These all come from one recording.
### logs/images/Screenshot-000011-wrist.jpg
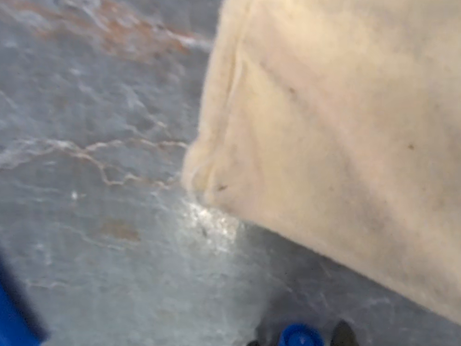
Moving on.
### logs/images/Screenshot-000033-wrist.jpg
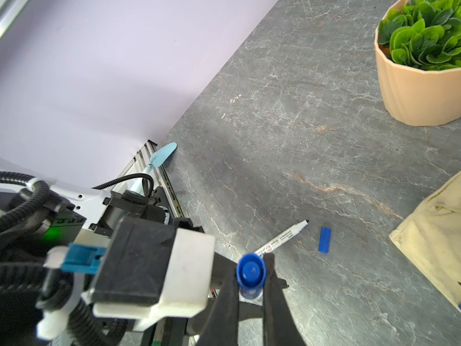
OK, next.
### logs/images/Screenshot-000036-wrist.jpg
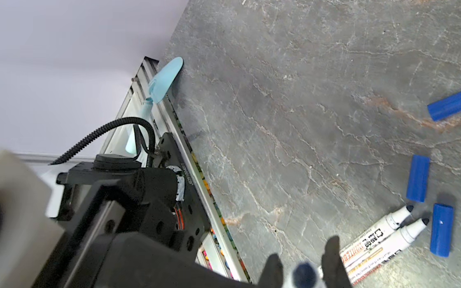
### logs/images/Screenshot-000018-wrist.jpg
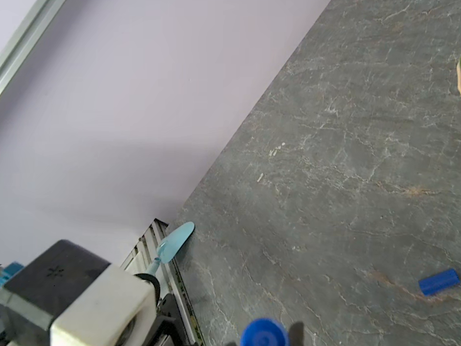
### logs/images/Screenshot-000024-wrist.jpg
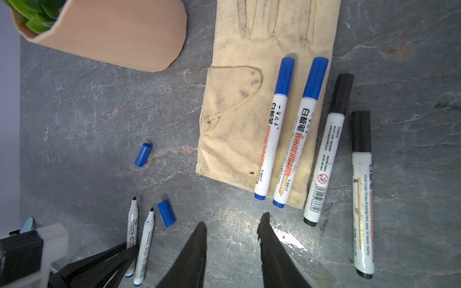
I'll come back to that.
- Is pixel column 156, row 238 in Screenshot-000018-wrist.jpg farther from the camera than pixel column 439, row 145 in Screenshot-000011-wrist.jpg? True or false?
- True.
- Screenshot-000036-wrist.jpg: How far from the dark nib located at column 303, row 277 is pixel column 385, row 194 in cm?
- 20.4 centimeters.
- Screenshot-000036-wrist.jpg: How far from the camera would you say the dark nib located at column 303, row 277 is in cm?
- 6.1 centimeters.
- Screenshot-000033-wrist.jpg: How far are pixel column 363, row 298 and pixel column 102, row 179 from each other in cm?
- 80.0 centimeters.
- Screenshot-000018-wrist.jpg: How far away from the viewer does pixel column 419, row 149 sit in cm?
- 37.9 centimeters.
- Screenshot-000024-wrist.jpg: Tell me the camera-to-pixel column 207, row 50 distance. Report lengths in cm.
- 21.1 centimeters.
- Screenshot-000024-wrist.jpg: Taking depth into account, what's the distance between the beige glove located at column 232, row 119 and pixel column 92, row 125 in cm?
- 29.6 centimeters.
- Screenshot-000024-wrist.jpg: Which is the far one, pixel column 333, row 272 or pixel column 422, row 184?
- Pixel column 333, row 272.
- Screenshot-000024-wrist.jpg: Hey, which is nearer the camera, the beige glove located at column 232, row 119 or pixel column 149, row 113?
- The beige glove located at column 232, row 119.
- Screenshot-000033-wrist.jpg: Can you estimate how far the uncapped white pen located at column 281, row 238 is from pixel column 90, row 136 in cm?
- 62.8 centimeters.
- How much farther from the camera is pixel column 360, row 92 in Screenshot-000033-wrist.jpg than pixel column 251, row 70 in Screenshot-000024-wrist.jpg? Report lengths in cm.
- 14.9 centimeters.
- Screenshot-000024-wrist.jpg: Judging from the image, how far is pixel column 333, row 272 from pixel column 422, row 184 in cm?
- 10.9 centimeters.
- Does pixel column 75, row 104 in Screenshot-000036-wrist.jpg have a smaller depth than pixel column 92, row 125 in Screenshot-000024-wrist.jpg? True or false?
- False.
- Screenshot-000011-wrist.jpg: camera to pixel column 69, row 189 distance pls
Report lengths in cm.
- 9.7 centimeters.
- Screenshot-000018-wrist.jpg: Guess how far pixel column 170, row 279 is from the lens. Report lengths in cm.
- 62.9 centimeters.
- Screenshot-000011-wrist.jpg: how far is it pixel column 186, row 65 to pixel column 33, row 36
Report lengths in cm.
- 3.7 centimeters.
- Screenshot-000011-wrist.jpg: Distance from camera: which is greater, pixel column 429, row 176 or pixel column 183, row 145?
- Pixel column 183, row 145.
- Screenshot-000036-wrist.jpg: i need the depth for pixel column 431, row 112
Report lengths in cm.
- 18.7 centimeters.
